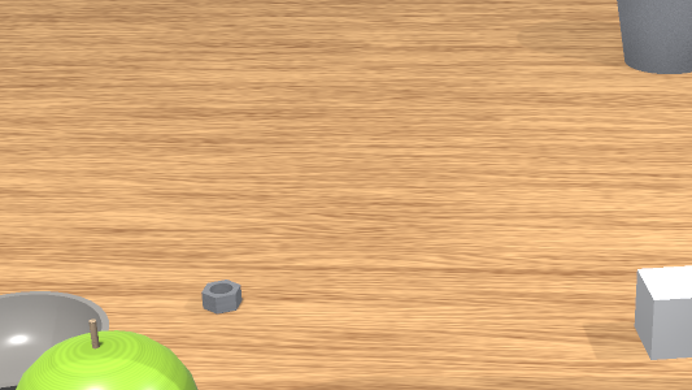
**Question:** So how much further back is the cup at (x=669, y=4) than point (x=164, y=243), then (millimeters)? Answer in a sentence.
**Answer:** The distance from the camera to the cup at (x=669, y=4) exceeds that to point (x=164, y=243) by 184 mm.

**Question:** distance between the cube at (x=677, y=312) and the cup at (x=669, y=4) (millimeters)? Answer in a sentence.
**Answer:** Taking depth into account, the cube at (x=677, y=312) and the cup at (x=669, y=4) are 372 mm apart.

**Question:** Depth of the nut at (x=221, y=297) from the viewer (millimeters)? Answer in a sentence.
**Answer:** Relative to the camera, the nut at (x=221, y=297) sits at a depth of 593 mm.

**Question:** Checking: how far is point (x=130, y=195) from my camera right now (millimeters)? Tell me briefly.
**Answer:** The picture puts point (x=130, y=195) at a depth of 726 mm.

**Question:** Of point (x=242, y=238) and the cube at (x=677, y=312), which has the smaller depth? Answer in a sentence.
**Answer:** Out of point (x=242, y=238) and the cube at (x=677, y=312), closest to the camera is the cube at (x=677, y=312).

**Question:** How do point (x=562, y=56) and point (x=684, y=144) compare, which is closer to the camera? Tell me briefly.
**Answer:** Depth-wise, of point (x=562, y=56) and point (x=684, y=144), the nearer is point (x=684, y=144).

